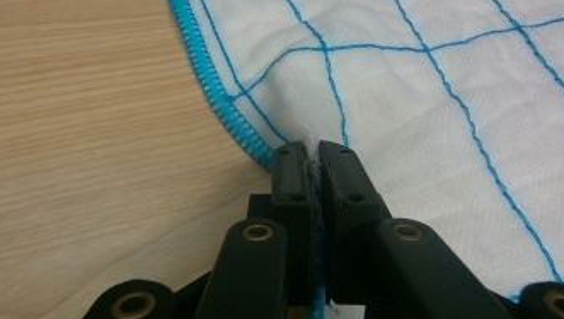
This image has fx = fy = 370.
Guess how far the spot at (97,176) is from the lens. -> ~4.3 inches
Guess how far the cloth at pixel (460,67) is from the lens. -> ~5.9 inches
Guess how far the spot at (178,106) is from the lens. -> ~4.9 inches
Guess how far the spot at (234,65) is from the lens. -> ~5.3 inches
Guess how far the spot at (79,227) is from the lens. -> ~4.0 inches
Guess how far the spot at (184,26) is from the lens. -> ~5.5 inches
